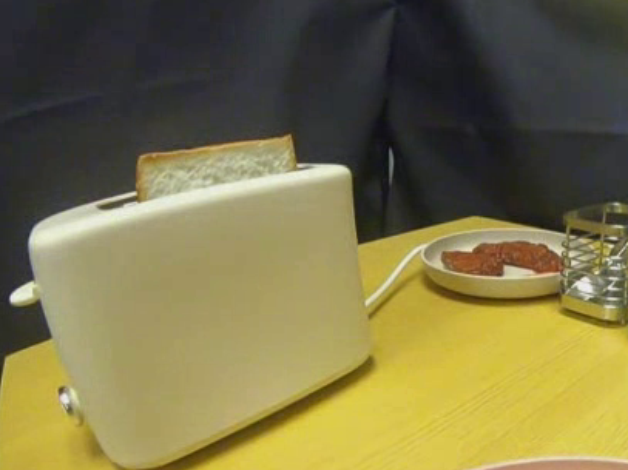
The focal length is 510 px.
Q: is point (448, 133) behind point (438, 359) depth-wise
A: yes
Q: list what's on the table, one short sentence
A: There's a white toaster with a slice of bread in it, a pale dish of reddish food, a metal wire holder, and the edge of another dish at the bottom.
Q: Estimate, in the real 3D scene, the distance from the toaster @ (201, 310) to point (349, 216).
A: Around 0.12 meters.
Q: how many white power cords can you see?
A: just one
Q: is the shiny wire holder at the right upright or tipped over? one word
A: Upright
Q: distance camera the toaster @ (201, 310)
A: I'd estimate 0.30 meters.
